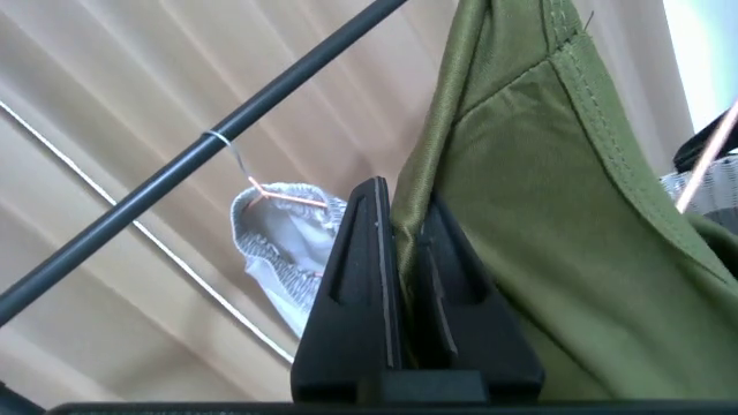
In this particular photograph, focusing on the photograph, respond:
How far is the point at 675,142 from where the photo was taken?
106.5cm

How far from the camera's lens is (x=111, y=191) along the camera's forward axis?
0.480 m

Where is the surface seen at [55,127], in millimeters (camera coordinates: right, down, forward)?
(-363, -93, 437)

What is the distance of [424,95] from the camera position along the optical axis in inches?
24.72

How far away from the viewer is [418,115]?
24.96 inches

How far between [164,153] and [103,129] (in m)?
0.072

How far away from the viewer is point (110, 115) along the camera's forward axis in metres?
0.455

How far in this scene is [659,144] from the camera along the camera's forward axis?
103.3 centimetres

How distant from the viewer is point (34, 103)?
42.4 centimetres

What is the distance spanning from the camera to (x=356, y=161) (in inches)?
23.79

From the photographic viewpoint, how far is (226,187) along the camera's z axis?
1.765ft

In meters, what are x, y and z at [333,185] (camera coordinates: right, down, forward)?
(-0.048, -0.035, 0.597)

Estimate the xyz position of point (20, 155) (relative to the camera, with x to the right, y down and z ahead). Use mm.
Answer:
(-394, -59, 425)
